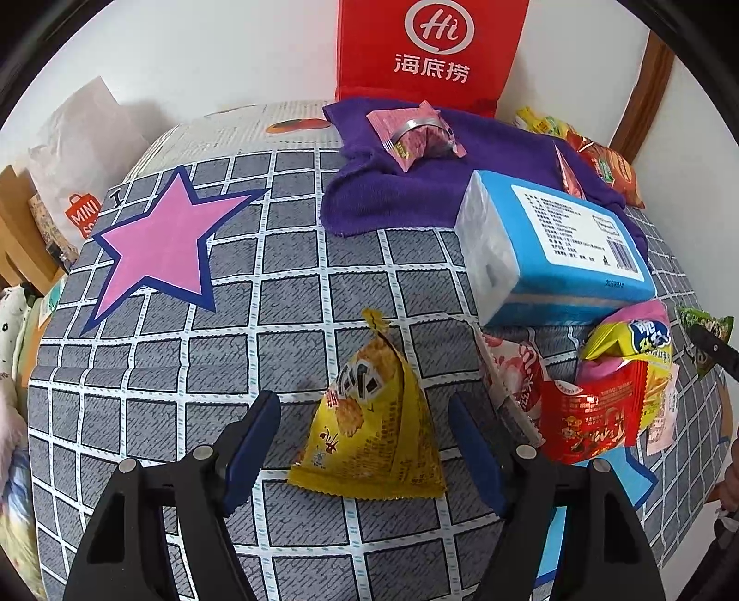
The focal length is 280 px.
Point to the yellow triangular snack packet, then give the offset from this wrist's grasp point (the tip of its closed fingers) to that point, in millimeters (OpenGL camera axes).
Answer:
(370, 426), offset (2, -1, 38)

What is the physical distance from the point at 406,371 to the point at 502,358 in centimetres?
6.6

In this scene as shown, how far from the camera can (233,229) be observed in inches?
7.47

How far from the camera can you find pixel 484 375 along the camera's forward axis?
5.49 inches

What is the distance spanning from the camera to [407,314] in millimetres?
164

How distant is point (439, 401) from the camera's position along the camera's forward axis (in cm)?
13.9

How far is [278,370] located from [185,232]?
14.5 centimetres

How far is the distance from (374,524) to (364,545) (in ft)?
0.039

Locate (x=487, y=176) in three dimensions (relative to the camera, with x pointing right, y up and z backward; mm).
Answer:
(78, 92, -151)

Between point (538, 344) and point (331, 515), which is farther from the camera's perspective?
point (538, 344)

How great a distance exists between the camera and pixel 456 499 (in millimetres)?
112

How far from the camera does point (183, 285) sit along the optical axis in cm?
16.2

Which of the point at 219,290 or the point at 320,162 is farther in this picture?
the point at 320,162

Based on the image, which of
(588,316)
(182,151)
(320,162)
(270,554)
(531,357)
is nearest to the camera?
(270,554)

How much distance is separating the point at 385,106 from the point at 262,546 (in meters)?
0.406

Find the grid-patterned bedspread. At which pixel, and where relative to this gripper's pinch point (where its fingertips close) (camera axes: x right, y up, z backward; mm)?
(185, 370), offset (-100, 8, -4)

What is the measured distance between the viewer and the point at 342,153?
21.7cm

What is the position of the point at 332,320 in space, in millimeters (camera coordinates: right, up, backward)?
(-18, 1, -158)

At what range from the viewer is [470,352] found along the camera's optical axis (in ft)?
0.506
